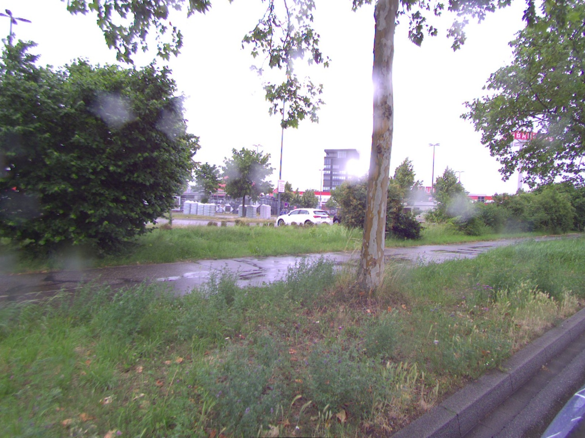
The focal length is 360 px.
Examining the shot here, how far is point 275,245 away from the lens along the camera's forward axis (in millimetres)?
11768

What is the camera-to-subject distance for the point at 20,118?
852 centimetres

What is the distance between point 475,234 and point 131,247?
20.5 m

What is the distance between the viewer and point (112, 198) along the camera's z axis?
919 cm

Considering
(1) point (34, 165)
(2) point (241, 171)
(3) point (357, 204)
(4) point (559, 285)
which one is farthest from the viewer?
(2) point (241, 171)

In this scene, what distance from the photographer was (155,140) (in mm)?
8453

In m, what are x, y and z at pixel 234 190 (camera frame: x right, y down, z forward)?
(-5.90, -2.82, 36.84)

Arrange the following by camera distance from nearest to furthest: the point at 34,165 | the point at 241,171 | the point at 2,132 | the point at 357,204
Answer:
the point at 2,132, the point at 34,165, the point at 357,204, the point at 241,171

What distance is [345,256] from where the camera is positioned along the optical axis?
17.1ft

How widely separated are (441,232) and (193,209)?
28186mm

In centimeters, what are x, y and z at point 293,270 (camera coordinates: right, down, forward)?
(1, 117, 859)

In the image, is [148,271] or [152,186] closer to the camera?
[148,271]

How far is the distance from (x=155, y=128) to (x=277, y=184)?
87.5 ft

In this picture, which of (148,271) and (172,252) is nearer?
(148,271)

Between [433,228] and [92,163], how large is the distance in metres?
18.2

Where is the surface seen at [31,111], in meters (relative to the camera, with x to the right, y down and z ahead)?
(-5.64, -2.24, 7.86)

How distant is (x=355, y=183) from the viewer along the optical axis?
18239mm

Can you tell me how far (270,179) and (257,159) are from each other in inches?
108

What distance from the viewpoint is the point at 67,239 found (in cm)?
870

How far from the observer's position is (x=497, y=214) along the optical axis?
26199 millimetres

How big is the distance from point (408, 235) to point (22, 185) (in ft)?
53.2

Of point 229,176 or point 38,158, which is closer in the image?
point 38,158

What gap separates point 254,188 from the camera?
38.1 meters
